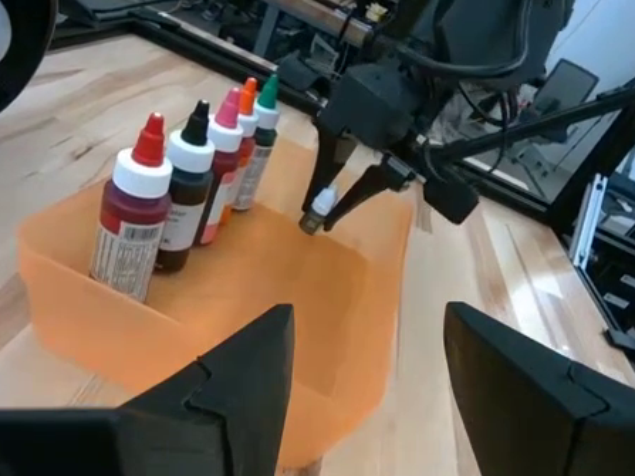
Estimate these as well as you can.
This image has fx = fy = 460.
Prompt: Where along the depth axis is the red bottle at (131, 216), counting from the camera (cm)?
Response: Approximately 24.0 centimetres.

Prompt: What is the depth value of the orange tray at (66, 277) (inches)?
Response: That's 8.2 inches.

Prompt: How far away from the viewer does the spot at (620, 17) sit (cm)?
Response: I'd estimate 370.8 centimetres.

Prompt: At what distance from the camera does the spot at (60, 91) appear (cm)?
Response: Looks like 47.4 centimetres.

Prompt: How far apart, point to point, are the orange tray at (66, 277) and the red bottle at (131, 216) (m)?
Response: 0.046 metres or so.

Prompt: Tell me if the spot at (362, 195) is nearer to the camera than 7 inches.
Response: No.

